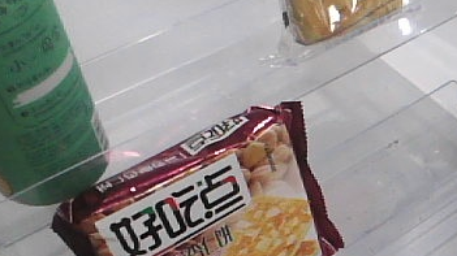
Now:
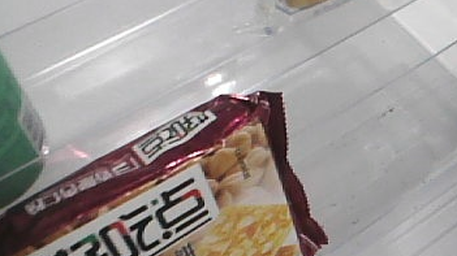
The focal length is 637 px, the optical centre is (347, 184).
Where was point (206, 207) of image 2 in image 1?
[240, 193]
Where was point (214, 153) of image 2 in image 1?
[247, 146]
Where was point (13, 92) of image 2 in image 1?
[88, 99]
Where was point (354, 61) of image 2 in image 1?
[363, 105]
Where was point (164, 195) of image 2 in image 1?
[207, 178]
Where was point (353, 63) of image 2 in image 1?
[362, 106]
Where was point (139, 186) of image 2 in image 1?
[188, 169]
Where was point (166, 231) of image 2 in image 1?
[208, 211]
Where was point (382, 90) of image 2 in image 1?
[388, 126]
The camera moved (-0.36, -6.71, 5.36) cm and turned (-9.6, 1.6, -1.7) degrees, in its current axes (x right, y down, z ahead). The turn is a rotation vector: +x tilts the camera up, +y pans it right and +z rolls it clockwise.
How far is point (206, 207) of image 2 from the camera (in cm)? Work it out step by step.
Match in image 1: (240, 193)
Lens distortion: small
With the camera's turn undone = (240, 193) rotated by (9.6, -1.6, 1.7) degrees = (222, 82)
Parallax in y = 82 − 207 = -125 px
Pixels from centre = 82 − 184 = -102 px
Depth = (focal length × move down − pixels from centre × move ahead) ÷ parallax = (637 × (-6.71) − (-102) × 5.36) ÷ (-125) = (-4274.27 − (-546.72)) ÷ (-125) = -3727.55 ÷ (-125) = 29.8 cm
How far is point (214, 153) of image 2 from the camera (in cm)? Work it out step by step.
Match in image 1: (247, 146)
Lens distortion: small
With the camera's turn undone = (247, 146) rotated by (9.6, -1.6, 1.7) degrees = (229, 33)
Parallax in y = 33 − 153 = -120 px
Pixels from centre = 33 − 184 = -151 px
Depth = (focal length × move down − pixels from centre × move ahead) ÷ parallax = (637 × (-6.71) − (-151) × 5.36) ÷ (-120) = (-4274.27 − (-809.36)) ÷ (-120) = -3464.91 ÷ (-120) = 28.9 cm
